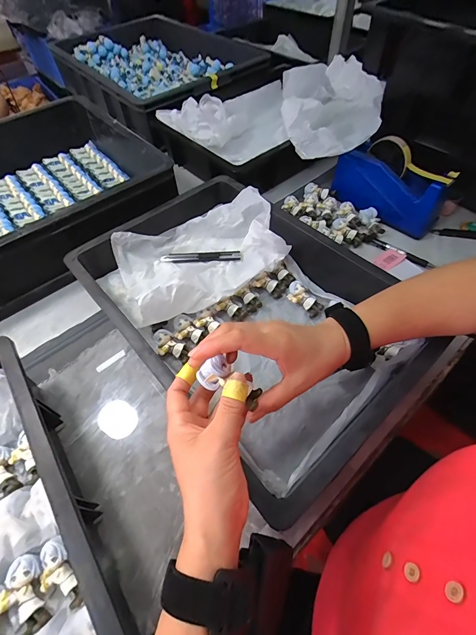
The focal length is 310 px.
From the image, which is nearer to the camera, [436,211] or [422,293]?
[422,293]

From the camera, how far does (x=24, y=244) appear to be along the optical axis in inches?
18.26

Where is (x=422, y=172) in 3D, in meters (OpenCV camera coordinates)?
(0.284, -0.222, 0.476)

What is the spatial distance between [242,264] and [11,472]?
0.404m

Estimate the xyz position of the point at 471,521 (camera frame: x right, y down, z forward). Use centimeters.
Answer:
(15.9, 13.9, 21.1)

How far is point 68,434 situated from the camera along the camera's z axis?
398mm

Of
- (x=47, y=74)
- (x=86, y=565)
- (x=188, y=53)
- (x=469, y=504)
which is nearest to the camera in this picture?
(x=469, y=504)

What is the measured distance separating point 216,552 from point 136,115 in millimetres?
844

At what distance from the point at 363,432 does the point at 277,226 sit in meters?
0.337

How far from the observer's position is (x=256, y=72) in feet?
2.464

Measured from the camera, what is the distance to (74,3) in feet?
4.857

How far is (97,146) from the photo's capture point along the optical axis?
2.443 feet

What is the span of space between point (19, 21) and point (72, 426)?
6.393 ft

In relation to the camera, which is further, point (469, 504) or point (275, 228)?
point (275, 228)

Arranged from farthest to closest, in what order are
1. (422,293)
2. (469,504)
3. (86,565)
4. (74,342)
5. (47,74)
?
(47,74) → (74,342) → (422,293) → (86,565) → (469,504)

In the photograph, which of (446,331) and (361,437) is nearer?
(361,437)

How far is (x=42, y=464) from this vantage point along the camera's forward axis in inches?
11.38

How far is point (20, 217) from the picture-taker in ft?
2.016

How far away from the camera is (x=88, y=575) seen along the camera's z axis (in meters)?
0.243

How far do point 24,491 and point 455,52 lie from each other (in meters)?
0.702

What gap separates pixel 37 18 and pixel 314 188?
170.9 centimetres

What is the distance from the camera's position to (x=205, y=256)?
523 millimetres

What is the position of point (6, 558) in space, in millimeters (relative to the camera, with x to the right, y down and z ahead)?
(-225, 234, 302)
